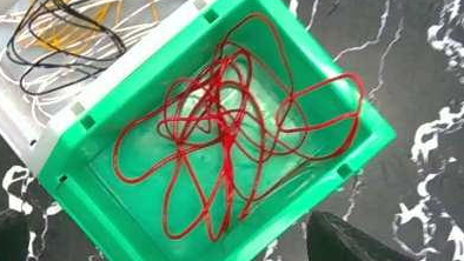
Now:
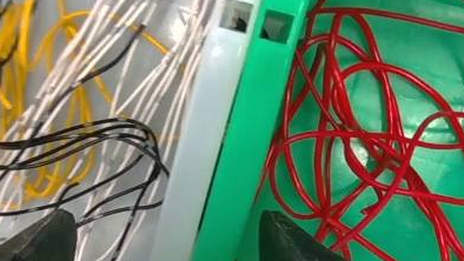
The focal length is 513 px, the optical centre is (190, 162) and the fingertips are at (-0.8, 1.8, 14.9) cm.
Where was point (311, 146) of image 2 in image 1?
[193, 105]
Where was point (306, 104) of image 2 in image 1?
[203, 83]
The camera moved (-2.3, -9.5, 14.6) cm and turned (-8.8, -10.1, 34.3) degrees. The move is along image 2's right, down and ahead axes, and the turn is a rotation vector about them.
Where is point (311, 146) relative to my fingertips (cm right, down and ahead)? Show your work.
In image 1: (193, 105)
Lens distortion: small
Corrected for the turn = (193, 105) rotated by (8.8, 10.1, -34.3) degrees = (223, 8)
Parallax in y = 8 - 146 = -138 px
Pixels from centre = 8 - 162 = -154 px
Depth = (focal length * move down - pixels from centre * move ahead) / parallax = (513 * (-9.5) - (-154) * 14.6) / (-138) = (-4873.5 - (-2248.4)) / (-138) = -2625.1 / (-138) = 19.0 cm
Right of the camera = (x - centre x) * depth / focal length = (311 - 190) * 19.0 / 513 = 4.5 cm
Down from the camera = (y - centre y) * depth / focal length = (146 - 162) * 19.0 / 513 = -0.6 cm
From the fingertips = (right, down, depth) - fingertips = (4.5, -0.6, 19.0) - (-0.8, 1.8, 14.9) = (5.3, -2.4, 4.1) cm
Between the fingers? no
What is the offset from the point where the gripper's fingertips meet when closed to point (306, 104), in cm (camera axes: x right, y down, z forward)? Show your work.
In image 1: (203, 83)
Lens distortion: small
Corrected for the turn = (203, 83) rotated by (8.8, 10.1, -34.3) degrees = (218, -17)
Parallax in y = -17 - 104 = -121 px
Pixels from centre = -17 - 162 = -179 px
Depth = (focal length * move down - pixels from centre * move ahead) / parallax = (513 * (-9.5) - (-179) * 14.6) / (-121) = (-4873.5 - (-2613.4)) / (-121) = -2260.1 / (-121) = 18.7 cm
Right of the camera = (x - centre x) * depth / focal length = (306 - 190) * 18.7 / 513 = 4.2 cm
Down from the camera = (y - centre y) * depth / focal length = (104 - 162) * 18.7 / 513 = -2.1 cm
From the fingertips = (right, down, depth) - fingertips = (4.2, -2.1, 18.7) - (-0.8, 1.8, 14.9) = (5.0, -3.9, 3.8) cm
Between the fingers? no
